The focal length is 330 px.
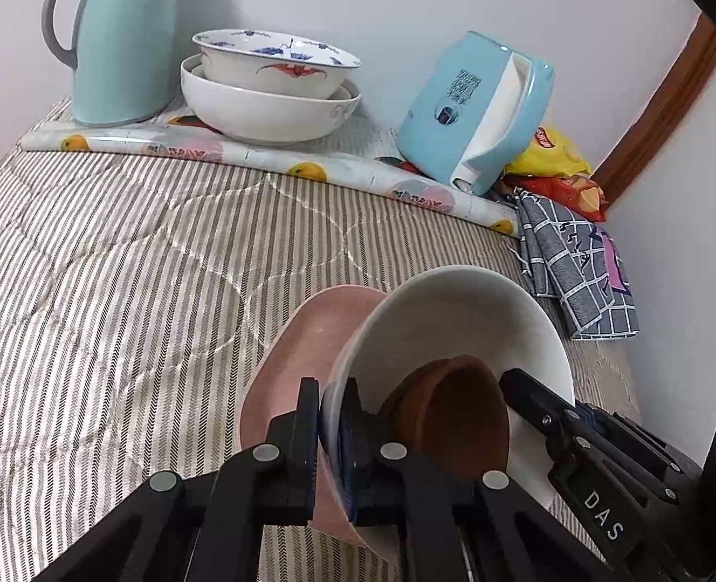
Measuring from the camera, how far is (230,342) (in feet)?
0.66

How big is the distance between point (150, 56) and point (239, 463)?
0.38 m

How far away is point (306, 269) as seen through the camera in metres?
0.26

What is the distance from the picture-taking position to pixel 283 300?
0.23m

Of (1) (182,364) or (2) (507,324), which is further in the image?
(1) (182,364)

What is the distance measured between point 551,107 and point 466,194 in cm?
32.5

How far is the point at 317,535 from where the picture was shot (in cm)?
15.5

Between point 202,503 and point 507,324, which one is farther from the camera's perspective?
point 507,324

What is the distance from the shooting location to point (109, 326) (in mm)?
171

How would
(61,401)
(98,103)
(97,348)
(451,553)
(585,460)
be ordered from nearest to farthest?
(451,553), (585,460), (61,401), (97,348), (98,103)

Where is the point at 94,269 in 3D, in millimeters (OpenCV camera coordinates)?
(-189, -17, 183)

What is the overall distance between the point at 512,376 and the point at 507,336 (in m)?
0.02

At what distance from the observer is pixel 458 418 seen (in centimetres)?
13.3

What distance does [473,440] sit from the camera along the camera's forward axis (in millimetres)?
128

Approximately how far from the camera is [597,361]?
36.3cm

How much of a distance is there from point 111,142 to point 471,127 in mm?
380

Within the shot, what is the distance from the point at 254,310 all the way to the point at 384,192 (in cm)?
18.7

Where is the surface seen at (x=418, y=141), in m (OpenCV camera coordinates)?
(0.078, -0.183, 0.375)

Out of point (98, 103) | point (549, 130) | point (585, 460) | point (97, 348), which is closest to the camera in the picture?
point (585, 460)

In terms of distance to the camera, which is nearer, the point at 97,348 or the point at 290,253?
the point at 97,348

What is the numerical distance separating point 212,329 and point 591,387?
424 millimetres

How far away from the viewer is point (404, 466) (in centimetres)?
7.0

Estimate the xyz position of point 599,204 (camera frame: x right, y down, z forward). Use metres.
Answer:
(0.378, -0.135, 0.402)
